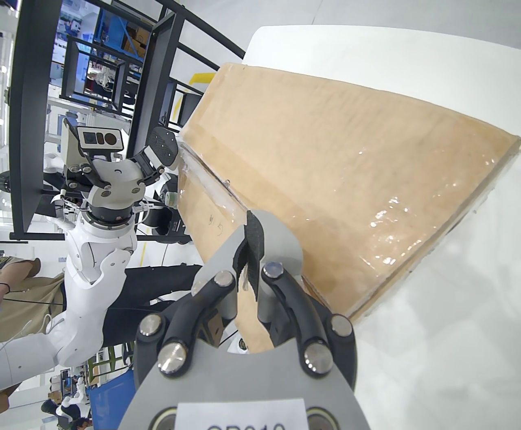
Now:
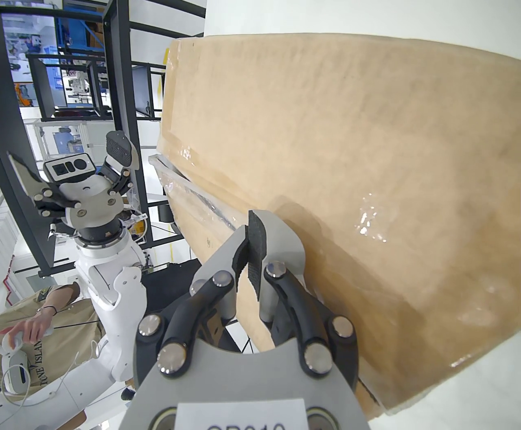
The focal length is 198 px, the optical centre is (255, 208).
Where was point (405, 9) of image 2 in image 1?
[393, 88]
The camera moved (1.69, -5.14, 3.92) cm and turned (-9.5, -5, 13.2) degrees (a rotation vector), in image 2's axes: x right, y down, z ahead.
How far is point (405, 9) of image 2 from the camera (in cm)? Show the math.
In image 1: (393, 88)
Lens distortion: too large to triangulate
Depth ~ 16.1 cm
